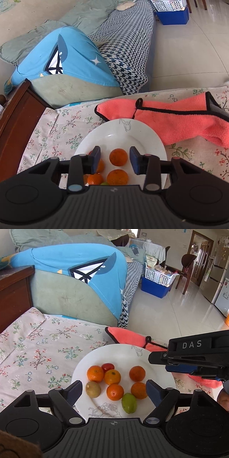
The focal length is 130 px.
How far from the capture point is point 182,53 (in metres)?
0.82

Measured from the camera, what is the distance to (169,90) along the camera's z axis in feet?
0.91

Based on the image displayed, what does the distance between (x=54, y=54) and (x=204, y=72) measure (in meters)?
0.78

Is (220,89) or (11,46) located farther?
(11,46)

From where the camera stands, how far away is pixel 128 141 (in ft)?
0.79

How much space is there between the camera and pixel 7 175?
302 mm

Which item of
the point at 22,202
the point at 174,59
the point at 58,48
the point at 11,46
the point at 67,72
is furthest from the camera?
the point at 174,59

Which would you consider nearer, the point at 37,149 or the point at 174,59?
the point at 37,149

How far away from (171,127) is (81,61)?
24.6 centimetres

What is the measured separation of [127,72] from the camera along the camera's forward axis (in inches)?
16.71

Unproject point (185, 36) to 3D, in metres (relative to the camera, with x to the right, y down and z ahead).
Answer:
(0.654, -0.725, 0.924)

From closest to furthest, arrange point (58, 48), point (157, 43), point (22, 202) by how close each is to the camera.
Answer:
point (22, 202), point (58, 48), point (157, 43)

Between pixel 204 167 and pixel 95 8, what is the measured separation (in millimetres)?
1447

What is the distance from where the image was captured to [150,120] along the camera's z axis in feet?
0.75

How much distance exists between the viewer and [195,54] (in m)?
0.75

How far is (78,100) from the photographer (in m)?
0.44

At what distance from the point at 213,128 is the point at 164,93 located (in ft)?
0.47

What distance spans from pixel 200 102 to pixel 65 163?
212mm

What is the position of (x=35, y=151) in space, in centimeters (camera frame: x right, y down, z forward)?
(-27.3, 12.6, 37.9)

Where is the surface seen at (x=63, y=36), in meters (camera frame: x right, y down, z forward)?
(-0.116, -0.181, 0.249)

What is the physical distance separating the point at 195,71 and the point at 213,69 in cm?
12.6

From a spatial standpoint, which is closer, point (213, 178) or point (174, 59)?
point (213, 178)

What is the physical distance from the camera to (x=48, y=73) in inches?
13.54
